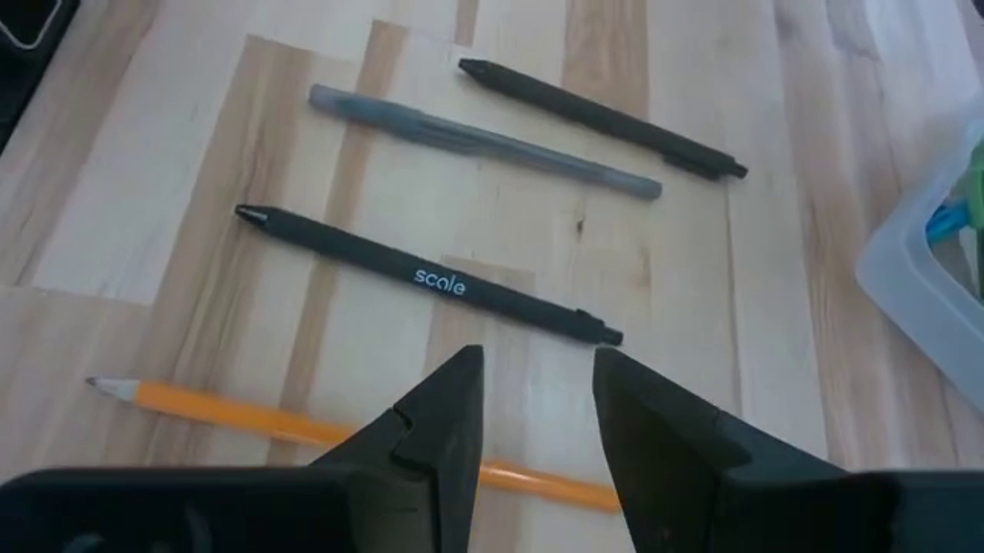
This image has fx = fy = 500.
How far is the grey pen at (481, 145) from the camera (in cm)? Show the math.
Physical size ~ 15.1 cm
Edge pixels: (309, 94), (657, 197)
Size in the image = sqrt((657 - 309)**2 + (197 - 94)**2) = 363 px
Distance from the camera = focal length * physical size / size in the image = 500 * 15.1 / 363 = 20.8 cm
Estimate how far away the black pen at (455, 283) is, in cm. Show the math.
Physical size ~ 14.5 cm
Edge pixels: (235, 209), (621, 340)
Size in the image = sqrt((621 - 235)**2 + (340 - 209)**2) = 408 px
Distance from the camera = focal length * physical size / size in the image = 500 * 14.5 / 408 = 17.8 cm
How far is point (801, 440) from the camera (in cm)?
20.9
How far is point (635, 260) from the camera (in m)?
0.212
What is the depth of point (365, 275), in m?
0.176
